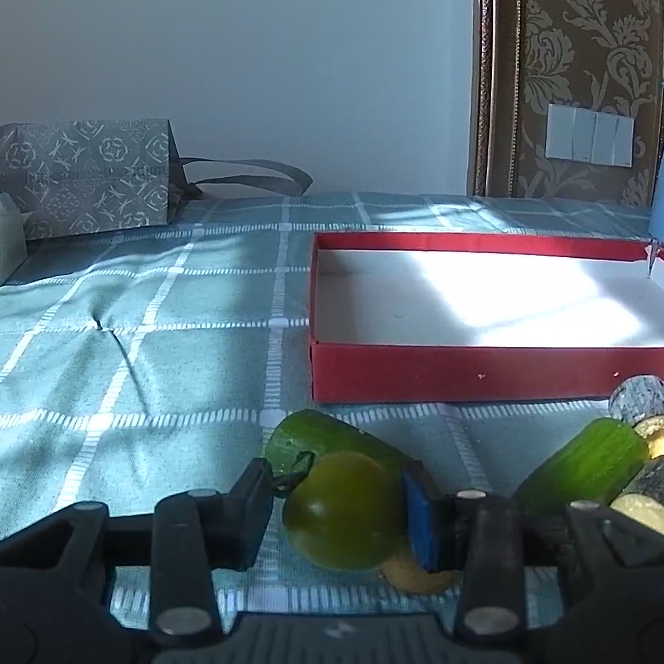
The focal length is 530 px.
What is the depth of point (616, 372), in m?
0.256
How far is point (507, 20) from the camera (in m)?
0.649
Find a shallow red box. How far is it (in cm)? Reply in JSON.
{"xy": [411, 317], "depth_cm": 34.7}
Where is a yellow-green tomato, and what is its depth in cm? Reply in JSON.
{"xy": [345, 517], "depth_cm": 13.0}
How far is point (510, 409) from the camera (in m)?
0.264
